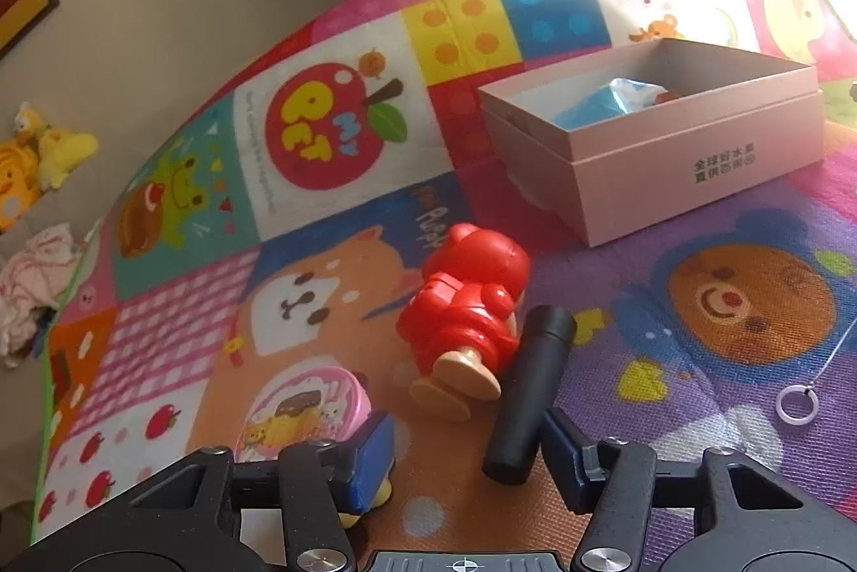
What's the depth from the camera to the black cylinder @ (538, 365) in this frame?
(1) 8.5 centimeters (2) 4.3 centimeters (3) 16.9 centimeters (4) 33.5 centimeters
(3) 16.9 centimeters
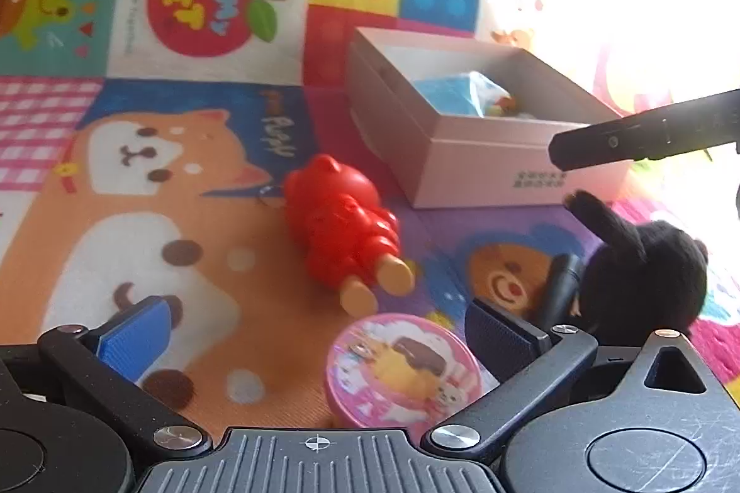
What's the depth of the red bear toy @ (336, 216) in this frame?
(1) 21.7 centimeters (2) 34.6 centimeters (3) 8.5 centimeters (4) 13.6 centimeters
(1) 21.7 centimeters
